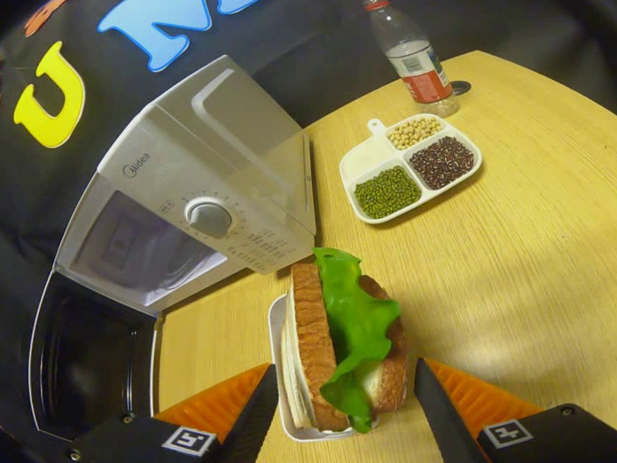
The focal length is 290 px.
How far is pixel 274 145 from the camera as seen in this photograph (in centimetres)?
34.5

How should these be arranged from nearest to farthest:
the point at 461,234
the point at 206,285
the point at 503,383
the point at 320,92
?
the point at 503,383, the point at 461,234, the point at 206,285, the point at 320,92

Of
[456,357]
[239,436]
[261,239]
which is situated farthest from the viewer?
[261,239]

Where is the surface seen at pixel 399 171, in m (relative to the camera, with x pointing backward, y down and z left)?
(-0.309, -0.080, -0.104)

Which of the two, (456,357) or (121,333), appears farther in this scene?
(121,333)

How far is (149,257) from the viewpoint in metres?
0.452

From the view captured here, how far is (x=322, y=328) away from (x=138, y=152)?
205mm

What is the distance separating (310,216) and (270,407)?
0.826ft

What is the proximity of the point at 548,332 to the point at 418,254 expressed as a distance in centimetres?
14.3

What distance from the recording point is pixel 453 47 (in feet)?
1.292

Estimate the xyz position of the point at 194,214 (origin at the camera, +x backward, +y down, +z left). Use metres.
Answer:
(-0.246, -0.019, 0.105)

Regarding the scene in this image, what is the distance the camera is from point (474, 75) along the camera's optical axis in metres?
0.337

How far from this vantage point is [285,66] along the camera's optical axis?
0.470 meters

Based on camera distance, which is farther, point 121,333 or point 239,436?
point 121,333

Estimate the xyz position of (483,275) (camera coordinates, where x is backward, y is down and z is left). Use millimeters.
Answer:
(-195, 39, -141)

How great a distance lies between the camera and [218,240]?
287 mm

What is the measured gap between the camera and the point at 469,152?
0.852ft

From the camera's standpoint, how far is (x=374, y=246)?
286 millimetres

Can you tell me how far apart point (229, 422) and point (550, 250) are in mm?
248

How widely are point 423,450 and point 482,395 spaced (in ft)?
0.402

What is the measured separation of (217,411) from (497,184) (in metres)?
0.294

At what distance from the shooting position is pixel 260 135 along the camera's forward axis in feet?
1.070

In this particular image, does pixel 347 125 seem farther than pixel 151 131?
Yes
